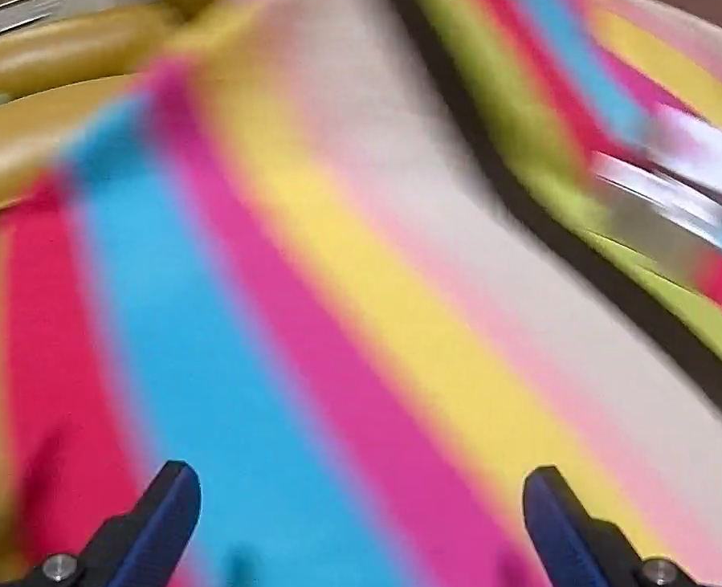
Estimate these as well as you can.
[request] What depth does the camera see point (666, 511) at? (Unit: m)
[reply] about 0.153 metres
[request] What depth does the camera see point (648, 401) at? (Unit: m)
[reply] about 0.194 metres
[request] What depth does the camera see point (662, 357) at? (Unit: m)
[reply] about 0.215 metres
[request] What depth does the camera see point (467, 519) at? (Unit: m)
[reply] about 0.153 metres
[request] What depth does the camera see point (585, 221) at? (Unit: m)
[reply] about 0.299 metres
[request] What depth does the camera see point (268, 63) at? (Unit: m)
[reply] about 0.301 metres
